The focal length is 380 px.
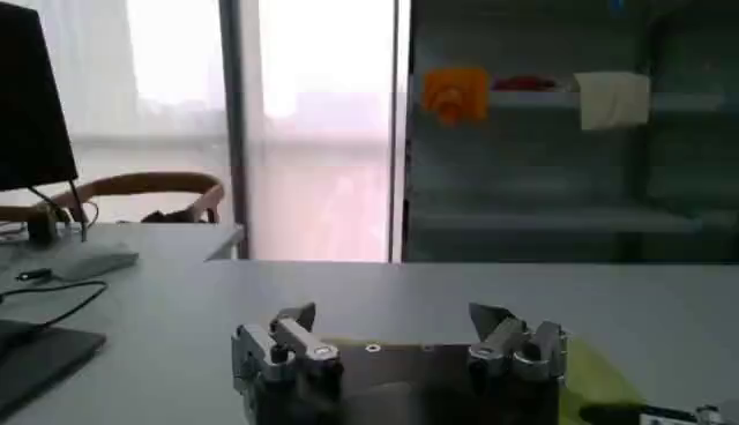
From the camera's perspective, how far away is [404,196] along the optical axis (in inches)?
40.38

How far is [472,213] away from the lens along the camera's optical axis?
3.910 ft

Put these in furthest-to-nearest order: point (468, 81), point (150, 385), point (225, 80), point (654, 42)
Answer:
point (225, 80), point (654, 42), point (468, 81), point (150, 385)

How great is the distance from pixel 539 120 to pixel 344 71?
0.81 metres

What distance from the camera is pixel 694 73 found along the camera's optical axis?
1219 mm

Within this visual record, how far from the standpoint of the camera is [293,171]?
5.673 feet

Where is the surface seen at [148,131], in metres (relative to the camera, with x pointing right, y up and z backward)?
(-1.011, 0.391, -1.719)

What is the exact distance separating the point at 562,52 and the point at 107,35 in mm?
1868

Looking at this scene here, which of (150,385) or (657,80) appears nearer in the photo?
(150,385)

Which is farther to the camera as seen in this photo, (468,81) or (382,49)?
(382,49)

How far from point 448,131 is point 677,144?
31.18 inches

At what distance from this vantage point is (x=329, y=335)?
407 millimetres

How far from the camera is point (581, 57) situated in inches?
55.60

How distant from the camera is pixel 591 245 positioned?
1.53m

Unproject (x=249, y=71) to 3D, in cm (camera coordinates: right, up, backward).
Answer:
(-52.0, 62.9, -163.2)

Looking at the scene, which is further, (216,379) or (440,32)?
(440,32)

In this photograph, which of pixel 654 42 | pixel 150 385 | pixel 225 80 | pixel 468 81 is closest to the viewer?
pixel 150 385

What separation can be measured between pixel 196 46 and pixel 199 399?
1.69 metres

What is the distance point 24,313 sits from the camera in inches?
17.10

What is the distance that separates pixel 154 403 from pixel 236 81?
5.161ft

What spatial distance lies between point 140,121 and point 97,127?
8.09 inches

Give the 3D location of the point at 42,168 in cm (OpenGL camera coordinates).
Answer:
(-63.8, 9.5, -73.3)

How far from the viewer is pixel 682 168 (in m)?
1.29
